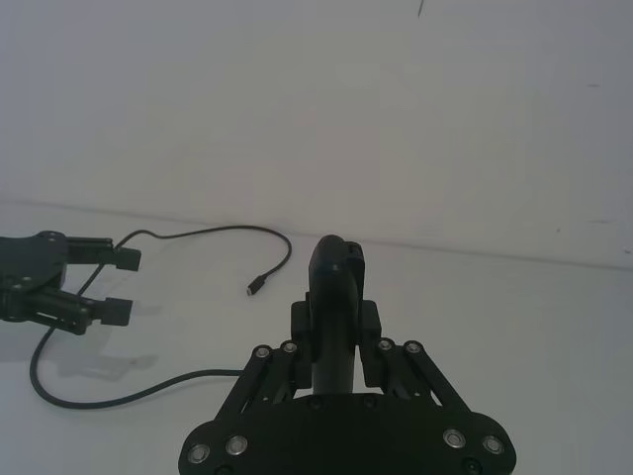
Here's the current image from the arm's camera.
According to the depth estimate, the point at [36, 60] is 55 cm from the camera.
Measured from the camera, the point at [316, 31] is 48 cm away.
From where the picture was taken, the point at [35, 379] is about 35 cm away.
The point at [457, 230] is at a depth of 55 cm.
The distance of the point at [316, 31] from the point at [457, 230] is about 33 cm.
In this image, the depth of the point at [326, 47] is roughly 48 cm.
